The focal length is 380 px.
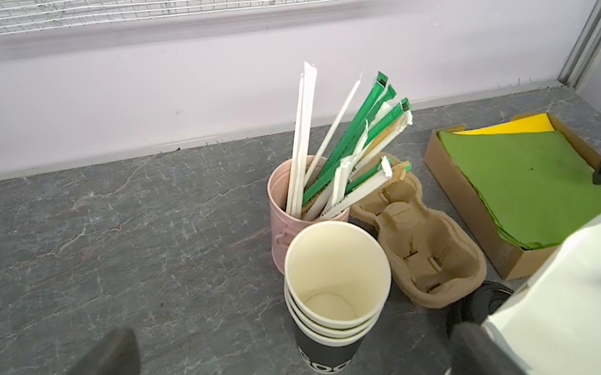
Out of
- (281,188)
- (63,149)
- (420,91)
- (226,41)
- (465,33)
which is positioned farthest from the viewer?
(420,91)

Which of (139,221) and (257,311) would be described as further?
(139,221)

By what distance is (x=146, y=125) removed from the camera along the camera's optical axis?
0.621 metres

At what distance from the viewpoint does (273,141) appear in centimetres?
64.2

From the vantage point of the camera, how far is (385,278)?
1.101ft

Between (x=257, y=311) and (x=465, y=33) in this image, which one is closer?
(x=257, y=311)

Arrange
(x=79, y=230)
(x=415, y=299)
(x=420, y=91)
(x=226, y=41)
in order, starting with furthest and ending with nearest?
(x=420, y=91) → (x=226, y=41) → (x=79, y=230) → (x=415, y=299)

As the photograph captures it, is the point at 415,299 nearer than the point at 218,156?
Yes

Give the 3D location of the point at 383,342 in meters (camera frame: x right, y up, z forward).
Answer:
(0.089, -0.153, 0.447)

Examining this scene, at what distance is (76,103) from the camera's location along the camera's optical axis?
1.840 feet

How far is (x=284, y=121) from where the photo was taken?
69.5cm

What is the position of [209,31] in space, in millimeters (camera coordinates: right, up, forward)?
(-136, 218, 543)

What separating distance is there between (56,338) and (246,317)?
0.684 feet

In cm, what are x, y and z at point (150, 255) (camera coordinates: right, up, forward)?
(-19.3, -7.9, 50.3)

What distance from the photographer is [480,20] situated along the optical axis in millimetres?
663

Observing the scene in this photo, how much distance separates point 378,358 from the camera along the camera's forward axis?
43.6cm

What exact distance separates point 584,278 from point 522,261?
0.261 metres

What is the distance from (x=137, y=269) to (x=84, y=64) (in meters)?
0.281

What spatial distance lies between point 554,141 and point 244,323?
0.511 meters

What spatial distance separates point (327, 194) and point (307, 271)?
8.7 cm

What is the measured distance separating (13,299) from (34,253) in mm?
59

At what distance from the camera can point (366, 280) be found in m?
0.373

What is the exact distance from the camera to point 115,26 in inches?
19.72
